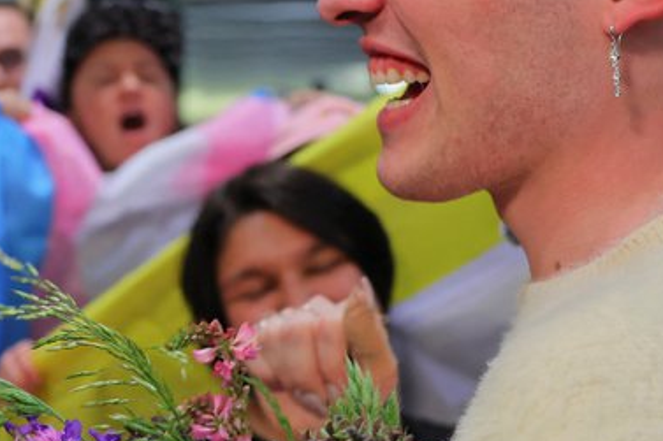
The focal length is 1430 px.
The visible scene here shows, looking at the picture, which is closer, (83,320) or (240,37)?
(83,320)

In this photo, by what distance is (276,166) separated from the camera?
267 cm

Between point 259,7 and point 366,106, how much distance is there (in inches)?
503

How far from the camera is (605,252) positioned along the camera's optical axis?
1110 millimetres

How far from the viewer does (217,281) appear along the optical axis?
2613 mm

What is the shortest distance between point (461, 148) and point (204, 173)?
1.86 meters

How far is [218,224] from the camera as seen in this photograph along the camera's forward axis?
2642mm

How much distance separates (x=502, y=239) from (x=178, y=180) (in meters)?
0.68

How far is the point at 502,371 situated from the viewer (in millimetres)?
1055

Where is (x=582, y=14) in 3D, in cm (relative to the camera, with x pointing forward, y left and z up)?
(114, -20, 16)

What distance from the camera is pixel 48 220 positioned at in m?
3.07

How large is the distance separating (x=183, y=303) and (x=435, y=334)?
49cm

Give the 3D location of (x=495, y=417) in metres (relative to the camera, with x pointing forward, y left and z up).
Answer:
(1.02, -0.11, -0.14)

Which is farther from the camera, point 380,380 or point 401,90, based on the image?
point 380,380

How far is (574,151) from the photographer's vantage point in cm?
115

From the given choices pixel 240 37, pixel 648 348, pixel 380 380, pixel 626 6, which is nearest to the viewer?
pixel 648 348

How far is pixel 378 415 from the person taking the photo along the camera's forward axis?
3.69 feet

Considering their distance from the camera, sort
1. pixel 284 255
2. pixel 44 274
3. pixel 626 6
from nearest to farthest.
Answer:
1. pixel 626 6
2. pixel 284 255
3. pixel 44 274

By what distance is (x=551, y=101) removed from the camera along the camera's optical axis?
3.75 ft

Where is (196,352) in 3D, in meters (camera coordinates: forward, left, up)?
(1.15, 0.11, -0.11)

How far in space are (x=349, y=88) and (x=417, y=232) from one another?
1478 cm

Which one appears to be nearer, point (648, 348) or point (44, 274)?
point (648, 348)

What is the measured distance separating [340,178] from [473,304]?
1.15 ft
